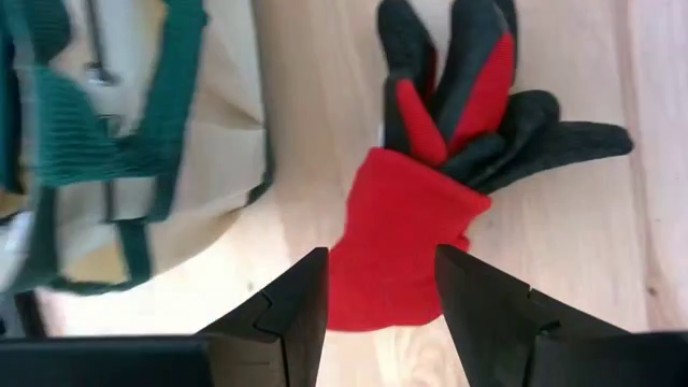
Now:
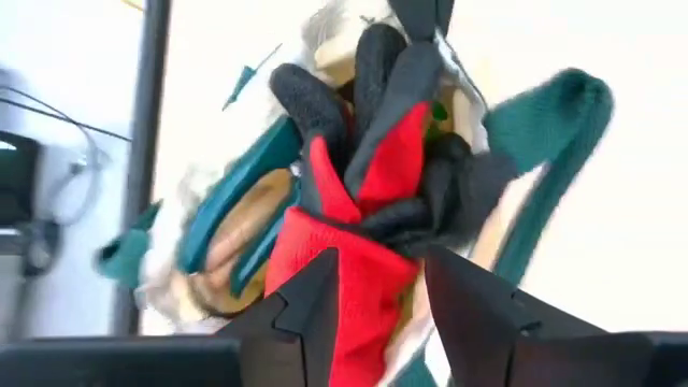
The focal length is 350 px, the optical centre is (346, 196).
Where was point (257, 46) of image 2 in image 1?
out of view
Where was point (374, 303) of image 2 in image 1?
moved
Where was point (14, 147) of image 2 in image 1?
out of view
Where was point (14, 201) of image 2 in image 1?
out of view
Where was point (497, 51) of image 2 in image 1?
out of view
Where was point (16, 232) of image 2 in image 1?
out of view
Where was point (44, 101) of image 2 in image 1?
out of view
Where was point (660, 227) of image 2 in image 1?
out of view
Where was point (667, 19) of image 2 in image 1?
out of view
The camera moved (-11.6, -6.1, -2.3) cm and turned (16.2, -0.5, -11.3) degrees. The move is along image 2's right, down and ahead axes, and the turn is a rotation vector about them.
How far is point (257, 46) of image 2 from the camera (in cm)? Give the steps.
Same point in image 1: out of view, so can't triangulate
Depth by eye ≈ 35.9 cm
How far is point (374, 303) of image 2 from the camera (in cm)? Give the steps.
Same point in image 1: it moved, so can't triangulate
Depth by eye ≈ 12.8 cm
